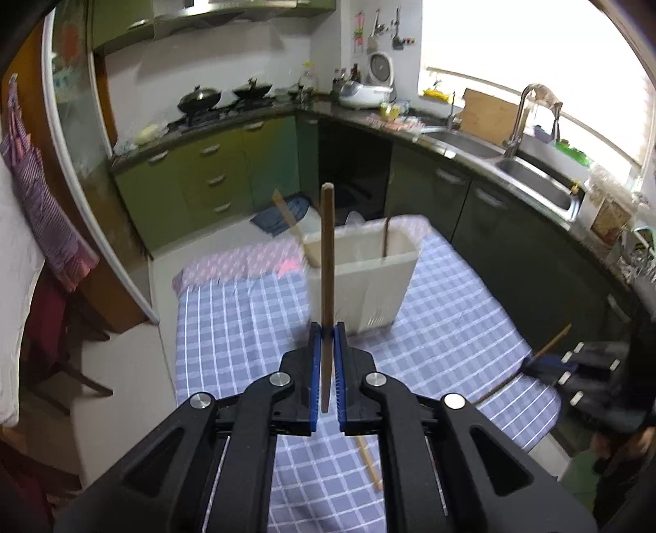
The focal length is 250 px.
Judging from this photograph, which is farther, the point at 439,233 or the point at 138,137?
the point at 138,137

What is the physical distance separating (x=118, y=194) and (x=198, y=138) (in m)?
0.63

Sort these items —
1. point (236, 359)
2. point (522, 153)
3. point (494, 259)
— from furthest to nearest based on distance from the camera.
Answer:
point (522, 153)
point (494, 259)
point (236, 359)

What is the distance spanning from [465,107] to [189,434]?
1557mm

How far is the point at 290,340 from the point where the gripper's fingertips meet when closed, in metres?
0.27

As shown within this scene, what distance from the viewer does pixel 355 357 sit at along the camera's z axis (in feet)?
0.30

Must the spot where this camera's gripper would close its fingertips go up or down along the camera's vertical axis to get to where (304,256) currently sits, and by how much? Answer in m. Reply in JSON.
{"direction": "up", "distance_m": 0.048}

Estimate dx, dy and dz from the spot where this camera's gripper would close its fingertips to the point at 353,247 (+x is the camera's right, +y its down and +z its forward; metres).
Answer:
(0.036, -0.062, 0.197)

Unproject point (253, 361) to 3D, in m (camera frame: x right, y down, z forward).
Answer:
(-0.110, 0.142, 0.356)

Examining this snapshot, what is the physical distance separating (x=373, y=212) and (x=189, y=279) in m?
1.08

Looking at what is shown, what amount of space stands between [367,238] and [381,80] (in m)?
1.60

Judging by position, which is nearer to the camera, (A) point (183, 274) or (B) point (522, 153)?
(A) point (183, 274)

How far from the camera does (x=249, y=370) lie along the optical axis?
1.131 feet

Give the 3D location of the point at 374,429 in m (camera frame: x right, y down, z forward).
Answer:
(0.015, 0.049, 0.065)

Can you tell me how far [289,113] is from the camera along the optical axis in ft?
4.84

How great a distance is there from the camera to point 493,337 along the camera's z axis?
0.37m

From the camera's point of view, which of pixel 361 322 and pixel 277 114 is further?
pixel 277 114

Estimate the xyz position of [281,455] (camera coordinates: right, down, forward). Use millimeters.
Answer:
(-57, 242, 256)

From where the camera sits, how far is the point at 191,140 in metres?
1.23

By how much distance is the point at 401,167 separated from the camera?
1011mm

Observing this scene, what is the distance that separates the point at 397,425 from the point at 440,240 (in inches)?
22.35

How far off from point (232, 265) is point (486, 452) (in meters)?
0.52

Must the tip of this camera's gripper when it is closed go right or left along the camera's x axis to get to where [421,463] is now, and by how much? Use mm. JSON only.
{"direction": "right", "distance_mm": 23}

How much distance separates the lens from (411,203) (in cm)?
106.2

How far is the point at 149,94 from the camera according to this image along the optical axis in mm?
1187

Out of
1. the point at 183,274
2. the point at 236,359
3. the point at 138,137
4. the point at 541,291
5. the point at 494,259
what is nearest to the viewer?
the point at 236,359

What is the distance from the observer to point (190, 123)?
51.29 inches
